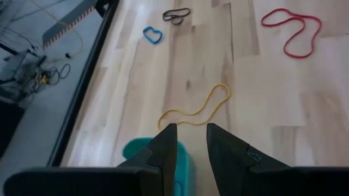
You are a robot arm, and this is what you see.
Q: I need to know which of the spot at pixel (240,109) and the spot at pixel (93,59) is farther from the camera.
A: the spot at pixel (93,59)
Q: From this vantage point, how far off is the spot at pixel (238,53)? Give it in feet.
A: 1.0 feet
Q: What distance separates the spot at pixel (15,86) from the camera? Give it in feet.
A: 8.0 feet
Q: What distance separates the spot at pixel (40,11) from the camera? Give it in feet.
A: 11.5 feet
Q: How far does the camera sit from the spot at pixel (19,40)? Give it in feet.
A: 10.0 feet
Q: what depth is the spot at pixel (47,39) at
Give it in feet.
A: 9.3 feet
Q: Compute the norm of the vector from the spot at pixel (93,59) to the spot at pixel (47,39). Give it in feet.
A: 10.2 feet
